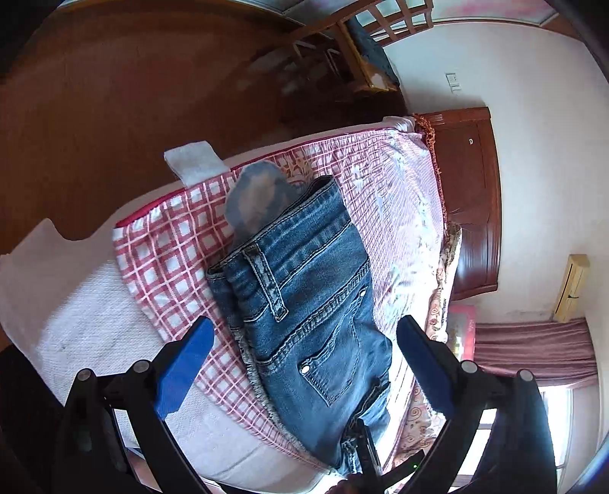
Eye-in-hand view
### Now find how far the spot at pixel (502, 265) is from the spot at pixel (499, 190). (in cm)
80.4 centimetres.

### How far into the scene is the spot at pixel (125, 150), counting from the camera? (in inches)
18.0 inches.

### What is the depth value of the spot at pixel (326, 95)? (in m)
0.797 metres.

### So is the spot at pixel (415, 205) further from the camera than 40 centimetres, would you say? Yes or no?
Yes.

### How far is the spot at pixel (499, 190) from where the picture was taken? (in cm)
138.9 centimetres.

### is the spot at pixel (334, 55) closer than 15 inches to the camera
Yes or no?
No.

